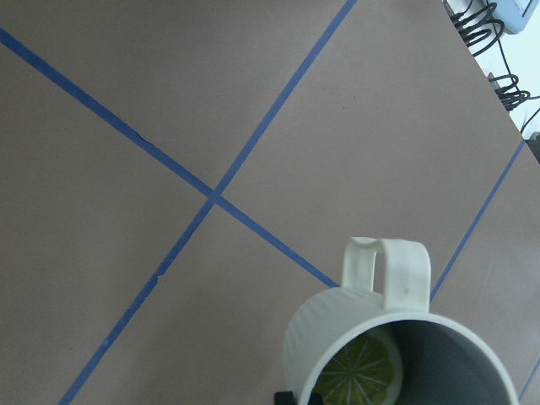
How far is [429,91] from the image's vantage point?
0.55 m

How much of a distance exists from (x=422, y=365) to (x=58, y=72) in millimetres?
363

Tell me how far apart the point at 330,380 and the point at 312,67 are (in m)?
0.35

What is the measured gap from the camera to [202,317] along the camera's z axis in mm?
443

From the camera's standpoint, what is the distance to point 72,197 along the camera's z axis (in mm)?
363

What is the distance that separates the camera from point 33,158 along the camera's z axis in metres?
0.34

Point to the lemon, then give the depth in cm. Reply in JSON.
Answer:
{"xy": [356, 371], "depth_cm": 22.7}

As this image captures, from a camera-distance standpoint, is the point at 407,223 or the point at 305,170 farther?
the point at 407,223

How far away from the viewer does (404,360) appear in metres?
0.23

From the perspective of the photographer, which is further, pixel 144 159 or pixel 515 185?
pixel 515 185

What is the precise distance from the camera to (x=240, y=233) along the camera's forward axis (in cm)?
45.0

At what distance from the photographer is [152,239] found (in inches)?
15.89

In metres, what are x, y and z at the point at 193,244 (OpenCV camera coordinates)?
(-0.083, 0.043, 0.425)

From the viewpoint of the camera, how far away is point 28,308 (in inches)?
14.13

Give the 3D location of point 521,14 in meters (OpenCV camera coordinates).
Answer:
(0.474, -0.359, 0.735)

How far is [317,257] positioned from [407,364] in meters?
0.28

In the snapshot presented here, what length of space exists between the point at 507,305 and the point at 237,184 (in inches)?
23.55

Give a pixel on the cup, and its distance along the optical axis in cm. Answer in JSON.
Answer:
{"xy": [337, 338], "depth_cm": 16.6}

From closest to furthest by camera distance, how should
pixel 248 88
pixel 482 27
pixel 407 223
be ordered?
pixel 248 88 < pixel 407 223 < pixel 482 27
